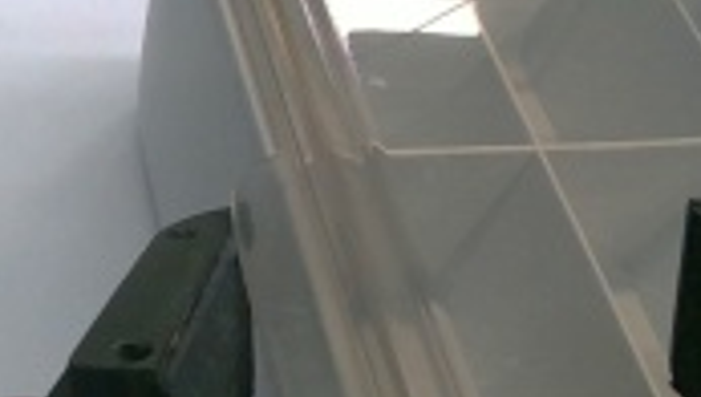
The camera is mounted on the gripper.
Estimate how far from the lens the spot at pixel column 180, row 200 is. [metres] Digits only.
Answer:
0.17
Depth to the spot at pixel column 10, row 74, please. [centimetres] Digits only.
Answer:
20
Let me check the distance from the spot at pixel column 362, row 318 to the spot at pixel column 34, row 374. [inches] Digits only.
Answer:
4
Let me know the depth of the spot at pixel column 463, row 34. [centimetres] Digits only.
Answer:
17
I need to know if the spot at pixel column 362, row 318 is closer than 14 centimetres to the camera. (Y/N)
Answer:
Y.
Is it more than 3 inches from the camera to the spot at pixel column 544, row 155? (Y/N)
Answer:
Y.
